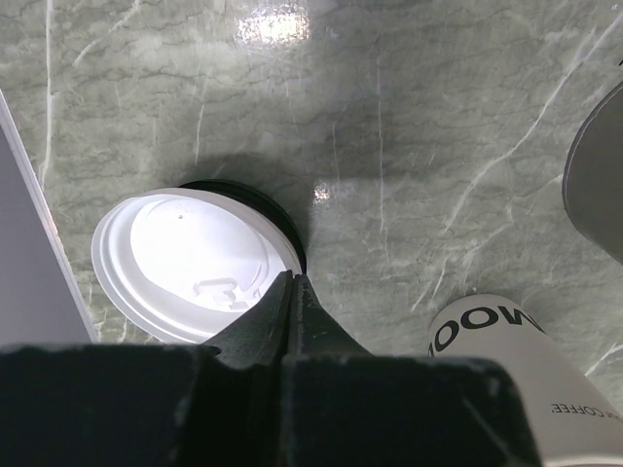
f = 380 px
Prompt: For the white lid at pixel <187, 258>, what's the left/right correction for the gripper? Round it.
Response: 5 cm to the left

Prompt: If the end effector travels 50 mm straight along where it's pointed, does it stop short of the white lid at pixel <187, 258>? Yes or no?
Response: No

